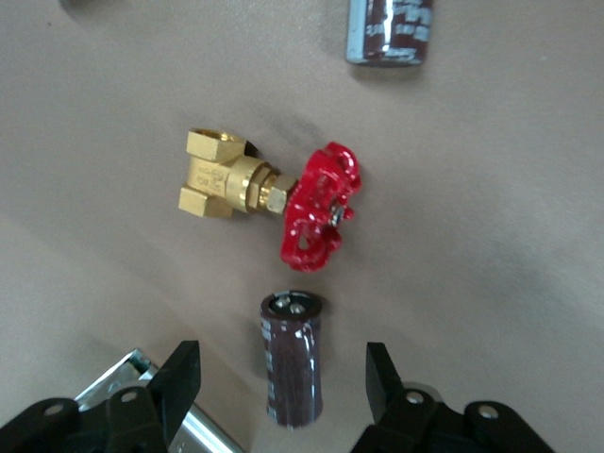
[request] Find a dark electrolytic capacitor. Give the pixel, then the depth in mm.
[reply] (293, 359), 165 mm
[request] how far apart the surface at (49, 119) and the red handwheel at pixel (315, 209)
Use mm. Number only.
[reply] 144
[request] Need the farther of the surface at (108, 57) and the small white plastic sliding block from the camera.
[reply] small white plastic sliding block not visible
